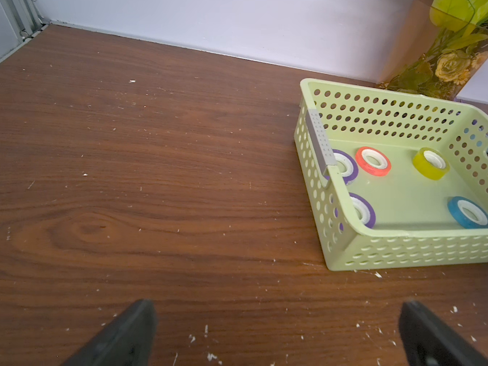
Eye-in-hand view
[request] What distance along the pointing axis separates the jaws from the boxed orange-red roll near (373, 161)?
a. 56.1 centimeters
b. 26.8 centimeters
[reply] b
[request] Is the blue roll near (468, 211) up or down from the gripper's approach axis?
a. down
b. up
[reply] a
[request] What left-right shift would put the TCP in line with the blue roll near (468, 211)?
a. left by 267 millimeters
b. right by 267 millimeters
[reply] b
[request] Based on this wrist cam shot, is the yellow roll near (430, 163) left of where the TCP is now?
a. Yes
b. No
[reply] b
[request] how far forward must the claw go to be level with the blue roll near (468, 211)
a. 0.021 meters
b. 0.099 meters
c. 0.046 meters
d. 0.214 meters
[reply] d
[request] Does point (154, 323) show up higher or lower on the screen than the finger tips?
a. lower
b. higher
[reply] a
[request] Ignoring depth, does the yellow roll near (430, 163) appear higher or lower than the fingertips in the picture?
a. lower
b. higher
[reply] b
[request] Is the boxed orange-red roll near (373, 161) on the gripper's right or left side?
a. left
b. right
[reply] b
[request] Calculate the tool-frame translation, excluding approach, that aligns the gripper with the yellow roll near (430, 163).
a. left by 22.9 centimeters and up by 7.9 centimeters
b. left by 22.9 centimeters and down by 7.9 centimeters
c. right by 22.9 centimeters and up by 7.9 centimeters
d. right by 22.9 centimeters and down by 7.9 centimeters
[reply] d
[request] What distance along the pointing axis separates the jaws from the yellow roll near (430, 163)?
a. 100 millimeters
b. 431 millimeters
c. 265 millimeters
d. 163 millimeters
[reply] c
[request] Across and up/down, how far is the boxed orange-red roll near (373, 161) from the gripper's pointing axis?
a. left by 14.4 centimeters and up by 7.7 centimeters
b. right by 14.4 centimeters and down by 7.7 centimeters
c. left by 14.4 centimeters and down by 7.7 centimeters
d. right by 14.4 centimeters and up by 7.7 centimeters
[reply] b
